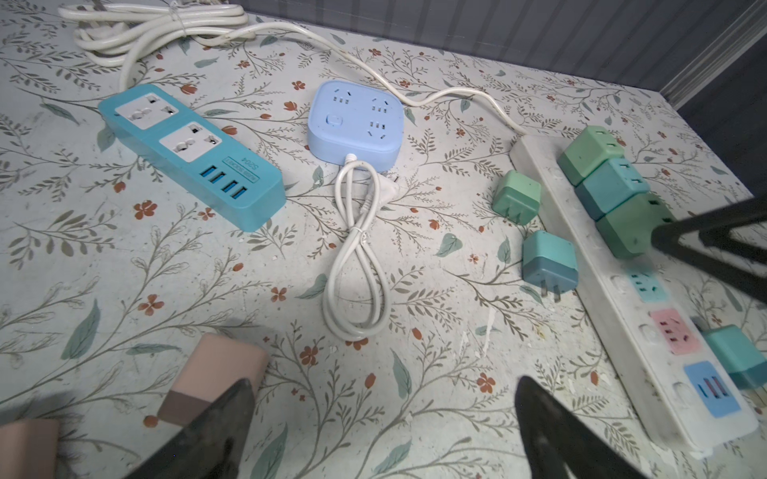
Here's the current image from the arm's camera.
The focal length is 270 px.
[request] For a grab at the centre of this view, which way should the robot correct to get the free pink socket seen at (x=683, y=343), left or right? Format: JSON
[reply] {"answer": "right"}
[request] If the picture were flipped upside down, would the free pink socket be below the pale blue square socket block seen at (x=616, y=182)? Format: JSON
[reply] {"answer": "no"}
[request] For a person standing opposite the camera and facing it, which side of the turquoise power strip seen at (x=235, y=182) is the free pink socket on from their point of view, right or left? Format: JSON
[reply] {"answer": "left"}
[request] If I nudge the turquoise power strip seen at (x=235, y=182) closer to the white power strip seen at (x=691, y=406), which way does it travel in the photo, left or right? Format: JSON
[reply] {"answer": "right"}
